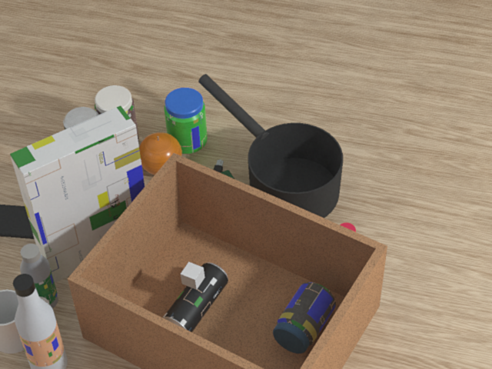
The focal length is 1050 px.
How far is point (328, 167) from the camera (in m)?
1.962
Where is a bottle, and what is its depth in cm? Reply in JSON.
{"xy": [39, 273], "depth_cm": 170.6}
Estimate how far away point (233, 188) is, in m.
1.736
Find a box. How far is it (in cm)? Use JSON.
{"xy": [79, 186], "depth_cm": 168.7}
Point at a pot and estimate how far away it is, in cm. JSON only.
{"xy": [289, 158], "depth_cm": 198.8}
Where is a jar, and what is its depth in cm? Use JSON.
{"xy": [186, 119], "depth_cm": 193.4}
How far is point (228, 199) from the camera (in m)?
1.766
